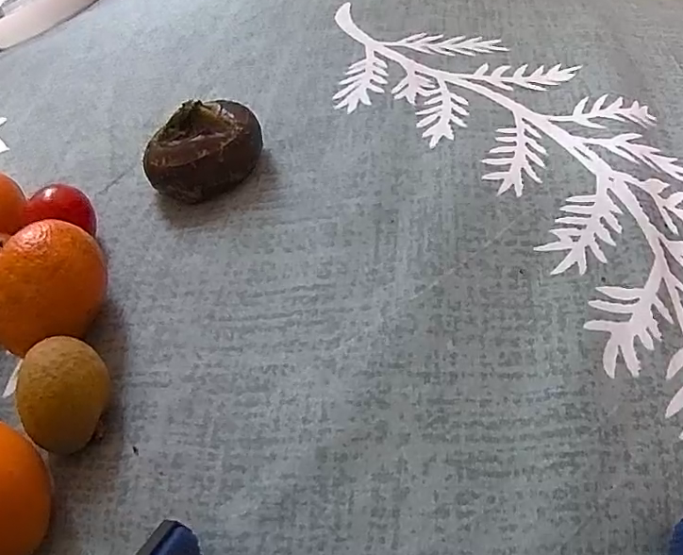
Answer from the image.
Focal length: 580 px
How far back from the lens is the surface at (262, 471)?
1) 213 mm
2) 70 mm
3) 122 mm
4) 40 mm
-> 3
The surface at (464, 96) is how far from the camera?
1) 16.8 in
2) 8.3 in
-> 2
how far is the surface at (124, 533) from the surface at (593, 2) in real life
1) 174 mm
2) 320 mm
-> 2
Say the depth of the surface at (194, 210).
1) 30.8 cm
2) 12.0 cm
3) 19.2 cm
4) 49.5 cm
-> 3
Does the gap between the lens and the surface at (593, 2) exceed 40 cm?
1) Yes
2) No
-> 2
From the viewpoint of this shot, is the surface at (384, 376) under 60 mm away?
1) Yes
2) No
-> 2
